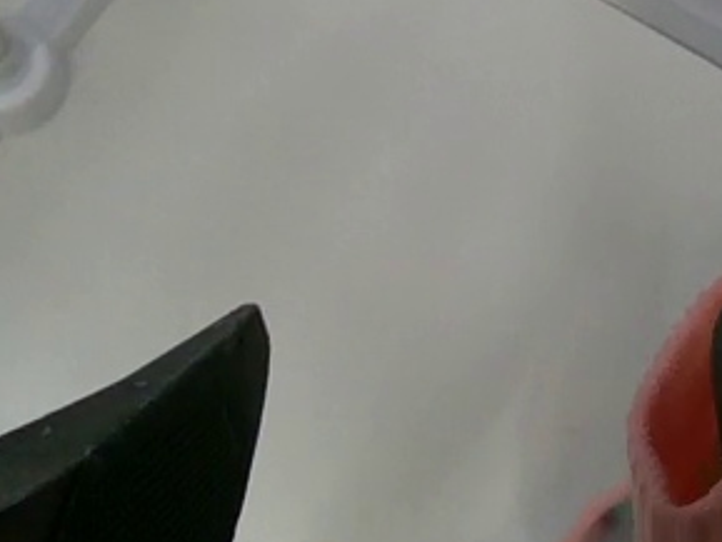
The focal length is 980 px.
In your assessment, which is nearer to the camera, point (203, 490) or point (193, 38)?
point (203, 490)

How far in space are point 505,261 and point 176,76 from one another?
0.211 m

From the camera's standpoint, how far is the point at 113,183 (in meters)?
0.543

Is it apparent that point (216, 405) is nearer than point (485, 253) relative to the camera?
Yes

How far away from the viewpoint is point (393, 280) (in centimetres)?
53.4

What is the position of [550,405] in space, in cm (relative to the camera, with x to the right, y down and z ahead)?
(10.1, 7.1, 51.9)

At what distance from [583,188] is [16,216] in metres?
0.305

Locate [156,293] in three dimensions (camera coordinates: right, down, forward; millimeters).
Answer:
(-104, 11, 528)

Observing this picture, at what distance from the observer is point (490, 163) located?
0.554 m

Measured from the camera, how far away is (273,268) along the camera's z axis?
0.534 m

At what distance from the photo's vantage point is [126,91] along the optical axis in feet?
1.829

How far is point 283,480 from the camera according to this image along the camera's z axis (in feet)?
1.658

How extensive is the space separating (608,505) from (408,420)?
11.0 cm

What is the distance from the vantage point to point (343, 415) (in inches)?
20.26

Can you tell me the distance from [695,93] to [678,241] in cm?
9.7

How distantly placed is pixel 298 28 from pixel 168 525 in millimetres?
492

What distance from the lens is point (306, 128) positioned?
0.555 metres

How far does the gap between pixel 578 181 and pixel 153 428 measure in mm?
476

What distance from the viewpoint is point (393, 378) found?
52.0cm

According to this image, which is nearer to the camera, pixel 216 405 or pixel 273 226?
pixel 216 405

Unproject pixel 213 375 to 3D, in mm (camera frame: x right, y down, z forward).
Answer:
(-17, 12, 124)
